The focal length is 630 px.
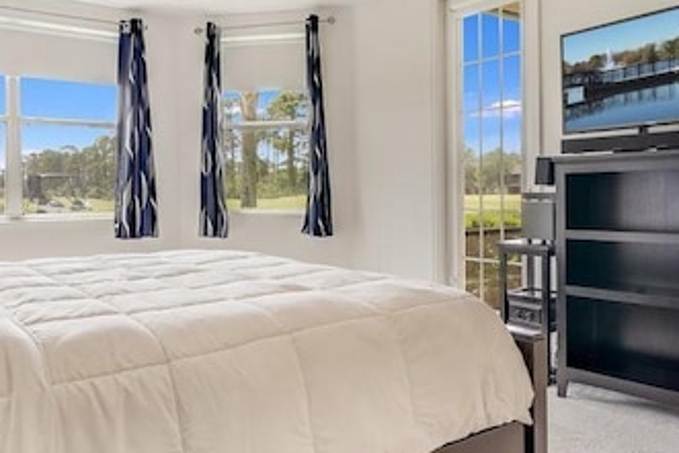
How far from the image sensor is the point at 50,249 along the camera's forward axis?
468 cm

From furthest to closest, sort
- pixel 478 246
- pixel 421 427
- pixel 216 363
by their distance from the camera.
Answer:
1. pixel 478 246
2. pixel 421 427
3. pixel 216 363

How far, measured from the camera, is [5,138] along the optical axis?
181 inches

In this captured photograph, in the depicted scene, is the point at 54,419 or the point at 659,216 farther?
the point at 659,216

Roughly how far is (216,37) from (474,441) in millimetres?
4110

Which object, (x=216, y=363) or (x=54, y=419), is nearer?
(x=54, y=419)

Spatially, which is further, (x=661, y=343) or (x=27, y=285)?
(x=661, y=343)

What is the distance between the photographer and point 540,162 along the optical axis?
3.34 metres

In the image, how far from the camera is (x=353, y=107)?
507cm

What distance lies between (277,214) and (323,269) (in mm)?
2899

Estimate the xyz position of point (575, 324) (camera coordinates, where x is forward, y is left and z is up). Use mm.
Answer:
(3326, -1189, -495)

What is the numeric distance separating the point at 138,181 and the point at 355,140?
1771mm

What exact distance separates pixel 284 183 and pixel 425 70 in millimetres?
1520

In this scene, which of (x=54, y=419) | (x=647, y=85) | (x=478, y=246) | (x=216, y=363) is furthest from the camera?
(x=478, y=246)

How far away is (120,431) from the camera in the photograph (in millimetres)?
1258

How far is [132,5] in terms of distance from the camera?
15.7 ft

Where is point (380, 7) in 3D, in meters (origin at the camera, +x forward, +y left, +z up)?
(4.81, -0.31, 1.69)

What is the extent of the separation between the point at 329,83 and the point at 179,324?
3.89 metres

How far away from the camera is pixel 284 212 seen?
5.23m

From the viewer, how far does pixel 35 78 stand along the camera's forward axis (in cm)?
466

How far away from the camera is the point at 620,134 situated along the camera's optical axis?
3.31 metres

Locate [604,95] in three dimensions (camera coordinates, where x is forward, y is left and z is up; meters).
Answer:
(3.28, -1.33, 0.67)

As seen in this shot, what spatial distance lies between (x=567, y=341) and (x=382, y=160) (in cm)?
210
